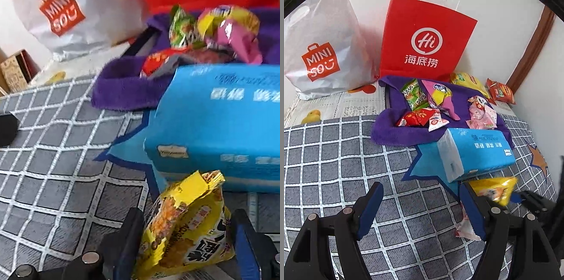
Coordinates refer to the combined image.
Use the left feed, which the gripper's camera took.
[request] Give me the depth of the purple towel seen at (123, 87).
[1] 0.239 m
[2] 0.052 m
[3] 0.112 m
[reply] [1]
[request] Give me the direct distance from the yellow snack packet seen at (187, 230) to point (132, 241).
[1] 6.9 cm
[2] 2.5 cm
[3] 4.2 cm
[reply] [2]
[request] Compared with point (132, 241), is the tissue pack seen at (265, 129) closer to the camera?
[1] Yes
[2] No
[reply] [2]
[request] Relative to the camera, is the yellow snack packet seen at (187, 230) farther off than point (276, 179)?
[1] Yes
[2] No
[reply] [2]
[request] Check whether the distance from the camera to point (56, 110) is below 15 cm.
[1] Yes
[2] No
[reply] [2]
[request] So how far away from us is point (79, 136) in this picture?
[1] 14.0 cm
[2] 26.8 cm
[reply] [2]
